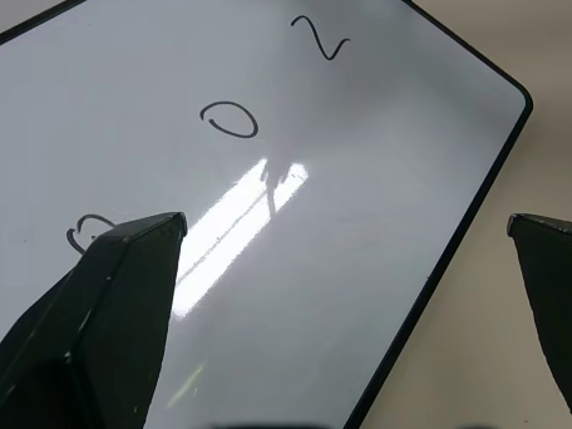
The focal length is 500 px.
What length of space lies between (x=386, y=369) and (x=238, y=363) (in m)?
0.054

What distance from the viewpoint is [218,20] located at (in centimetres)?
23.3

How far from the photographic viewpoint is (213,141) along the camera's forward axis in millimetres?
203

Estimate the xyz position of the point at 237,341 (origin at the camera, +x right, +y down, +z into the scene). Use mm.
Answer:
(-16, 43, 171)

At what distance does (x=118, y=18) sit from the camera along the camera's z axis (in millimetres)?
217

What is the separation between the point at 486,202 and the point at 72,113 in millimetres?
187

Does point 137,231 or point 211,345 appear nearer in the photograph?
point 137,231

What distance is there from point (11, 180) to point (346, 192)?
0.126 m

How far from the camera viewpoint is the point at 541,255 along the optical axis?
0.300 feet

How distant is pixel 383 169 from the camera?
0.221 meters

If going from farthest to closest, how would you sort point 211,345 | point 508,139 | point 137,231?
point 508,139
point 211,345
point 137,231

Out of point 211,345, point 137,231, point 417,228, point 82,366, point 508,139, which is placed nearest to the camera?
point 82,366

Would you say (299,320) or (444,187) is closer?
(299,320)

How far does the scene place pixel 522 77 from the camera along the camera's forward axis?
30.1 centimetres

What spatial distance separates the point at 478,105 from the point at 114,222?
0.628 feet

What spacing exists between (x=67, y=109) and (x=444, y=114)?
17.5cm

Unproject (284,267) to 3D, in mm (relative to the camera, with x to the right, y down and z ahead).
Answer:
(-1, 20, 188)

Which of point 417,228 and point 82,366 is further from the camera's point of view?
point 417,228

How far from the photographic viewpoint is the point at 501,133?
0.253m

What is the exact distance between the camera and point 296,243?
19.3cm

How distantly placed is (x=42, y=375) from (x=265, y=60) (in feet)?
0.634

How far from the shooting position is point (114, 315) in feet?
0.229

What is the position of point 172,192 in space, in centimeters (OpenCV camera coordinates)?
(-4.3, -0.8, 18.9)
